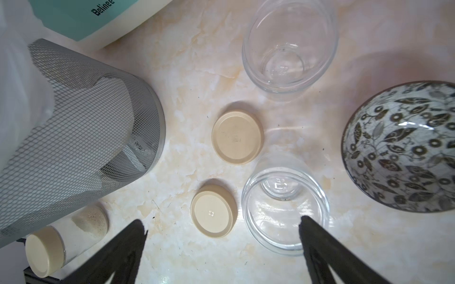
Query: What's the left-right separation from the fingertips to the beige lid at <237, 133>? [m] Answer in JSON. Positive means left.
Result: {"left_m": -0.023}
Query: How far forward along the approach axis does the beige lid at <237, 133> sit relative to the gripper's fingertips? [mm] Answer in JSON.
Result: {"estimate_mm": 165}
